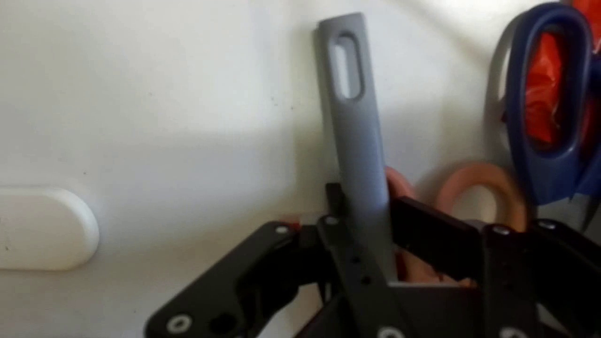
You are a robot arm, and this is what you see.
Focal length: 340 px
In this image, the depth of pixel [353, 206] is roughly 148 millimetres.
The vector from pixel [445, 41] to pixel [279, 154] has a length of 89 millimetres.
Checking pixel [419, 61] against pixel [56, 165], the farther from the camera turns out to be pixel [56, 165].
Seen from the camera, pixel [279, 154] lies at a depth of 168 millimetres.
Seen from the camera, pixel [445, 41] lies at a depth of 147 millimetres.
